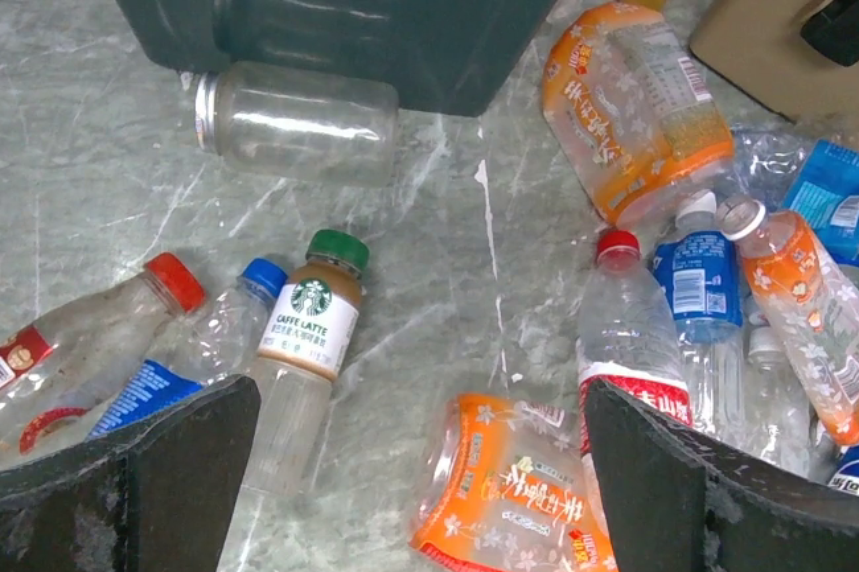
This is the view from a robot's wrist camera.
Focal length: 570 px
If the photo were cut vertically halfway between the crushed orange bottle @ [518, 502] and the green-capped coffee bottle @ [307, 330], would the crushed orange bottle @ [518, 502] be on the right or left piece? Right.
If you cropped inward from the left edge of this photo, which would be cut off first, the green-capped coffee bottle @ [307, 330] or the crushed orange bottle @ [518, 502]? The green-capped coffee bottle.
After turning the picture upside down, would the crushed orange bottle @ [518, 502] end up nearer the top edge than the green-capped coffee bottle @ [307, 330]? Yes.
